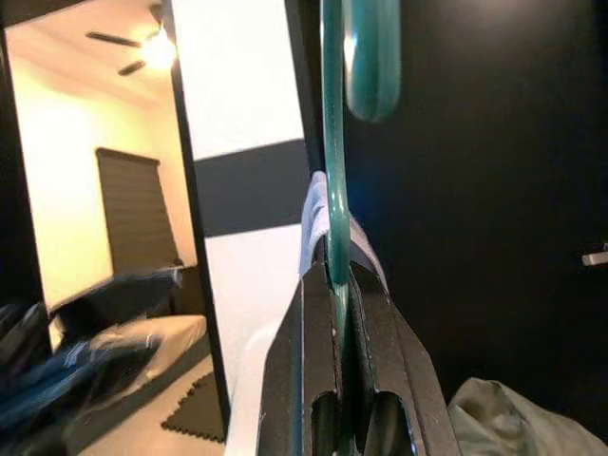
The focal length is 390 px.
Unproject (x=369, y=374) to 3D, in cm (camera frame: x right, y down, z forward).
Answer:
(1.1, 2.7, 6.7)

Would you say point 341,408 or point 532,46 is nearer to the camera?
point 341,408

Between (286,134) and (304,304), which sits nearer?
(304,304)

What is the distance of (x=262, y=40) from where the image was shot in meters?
1.049

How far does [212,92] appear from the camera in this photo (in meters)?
1.085

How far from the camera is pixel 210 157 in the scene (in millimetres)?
1082

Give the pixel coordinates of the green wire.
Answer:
[332,142]

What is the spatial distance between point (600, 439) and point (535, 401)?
165mm

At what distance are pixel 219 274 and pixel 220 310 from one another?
10.0cm

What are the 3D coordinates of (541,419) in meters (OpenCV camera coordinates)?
(0.541, 0.449, 0.867)

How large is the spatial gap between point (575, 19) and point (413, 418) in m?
1.208

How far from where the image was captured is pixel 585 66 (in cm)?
92.9

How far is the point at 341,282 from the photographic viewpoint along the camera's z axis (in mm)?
87

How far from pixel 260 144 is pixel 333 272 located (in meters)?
0.987

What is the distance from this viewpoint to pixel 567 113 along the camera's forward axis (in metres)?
0.937

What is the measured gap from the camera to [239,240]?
3.475ft

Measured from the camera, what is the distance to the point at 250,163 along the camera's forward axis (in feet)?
3.444
